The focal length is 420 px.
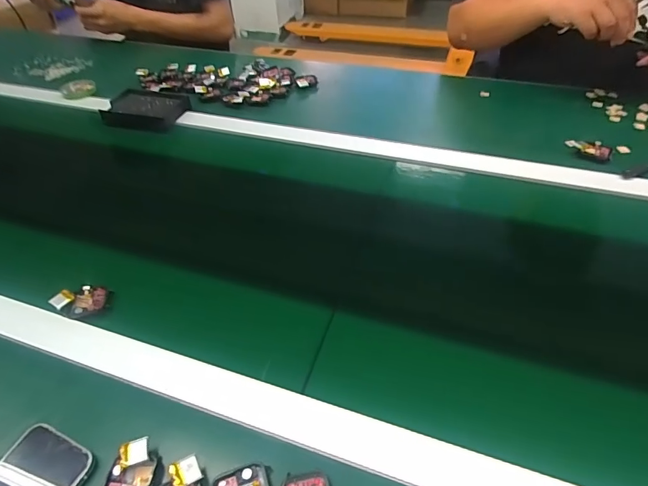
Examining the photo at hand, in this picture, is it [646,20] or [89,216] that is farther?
[89,216]

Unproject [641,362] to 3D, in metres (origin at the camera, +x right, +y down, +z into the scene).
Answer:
(0.652, 0.246, 0.870)

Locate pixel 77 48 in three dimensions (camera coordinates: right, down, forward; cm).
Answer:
(-58.8, -46.4, 100.9)

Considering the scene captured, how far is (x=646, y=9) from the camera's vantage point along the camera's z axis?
740 mm

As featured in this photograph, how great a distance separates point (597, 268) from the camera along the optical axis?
3.081ft

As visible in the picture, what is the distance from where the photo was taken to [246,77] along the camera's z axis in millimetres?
850

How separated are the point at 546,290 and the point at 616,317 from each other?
144 mm

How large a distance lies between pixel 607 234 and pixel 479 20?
0.53m

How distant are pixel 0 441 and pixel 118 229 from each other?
0.69 meters

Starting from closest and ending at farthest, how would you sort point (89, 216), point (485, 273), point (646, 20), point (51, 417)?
point (51, 417) < point (646, 20) < point (89, 216) < point (485, 273)

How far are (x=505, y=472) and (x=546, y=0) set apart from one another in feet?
2.40

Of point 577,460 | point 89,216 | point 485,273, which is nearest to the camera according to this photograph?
point 577,460

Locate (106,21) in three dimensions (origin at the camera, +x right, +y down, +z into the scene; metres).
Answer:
(-0.523, -0.531, 1.016)

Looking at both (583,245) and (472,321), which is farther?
(472,321)

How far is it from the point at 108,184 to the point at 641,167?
1.04m

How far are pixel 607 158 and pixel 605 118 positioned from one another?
0.534ft

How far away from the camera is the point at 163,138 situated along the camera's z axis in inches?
29.82

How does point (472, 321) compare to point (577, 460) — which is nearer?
point (577, 460)

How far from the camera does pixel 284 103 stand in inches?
31.88

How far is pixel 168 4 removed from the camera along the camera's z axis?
110.2 centimetres

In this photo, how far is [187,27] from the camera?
3.585ft

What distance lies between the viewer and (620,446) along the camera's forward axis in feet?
1.43

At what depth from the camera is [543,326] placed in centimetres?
100.2
